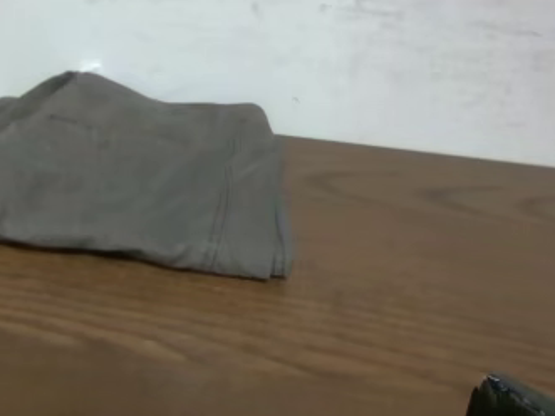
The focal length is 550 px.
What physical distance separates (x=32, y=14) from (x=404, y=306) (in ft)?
1.50

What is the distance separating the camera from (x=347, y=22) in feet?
1.80

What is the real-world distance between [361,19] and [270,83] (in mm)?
108

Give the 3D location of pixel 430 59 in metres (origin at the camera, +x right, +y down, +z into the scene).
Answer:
(0.151, -0.149, 0.568)

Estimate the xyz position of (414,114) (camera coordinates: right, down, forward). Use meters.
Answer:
(0.144, -0.099, 0.599)

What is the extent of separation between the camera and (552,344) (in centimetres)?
37.6

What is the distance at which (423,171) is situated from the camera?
1.910 ft

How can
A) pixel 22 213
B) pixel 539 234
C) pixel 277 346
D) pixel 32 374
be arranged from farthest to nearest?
pixel 539 234, pixel 22 213, pixel 277 346, pixel 32 374

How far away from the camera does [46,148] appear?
0.44m

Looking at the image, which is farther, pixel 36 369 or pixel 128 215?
pixel 128 215

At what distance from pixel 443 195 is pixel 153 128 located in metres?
0.28

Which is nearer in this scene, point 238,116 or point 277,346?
point 277,346

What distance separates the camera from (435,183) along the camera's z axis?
562 millimetres

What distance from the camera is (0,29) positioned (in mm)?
543

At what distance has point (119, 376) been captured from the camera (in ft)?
0.96

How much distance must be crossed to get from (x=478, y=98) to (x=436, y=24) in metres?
0.09

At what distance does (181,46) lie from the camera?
1.824 feet

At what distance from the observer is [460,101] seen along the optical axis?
1.943ft

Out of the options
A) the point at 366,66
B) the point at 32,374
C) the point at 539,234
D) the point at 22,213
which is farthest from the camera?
the point at 366,66

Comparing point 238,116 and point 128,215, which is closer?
point 128,215

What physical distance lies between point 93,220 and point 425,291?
246 mm

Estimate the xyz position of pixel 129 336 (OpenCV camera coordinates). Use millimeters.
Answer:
(-90, 78, 321)

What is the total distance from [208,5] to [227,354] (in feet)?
1.18
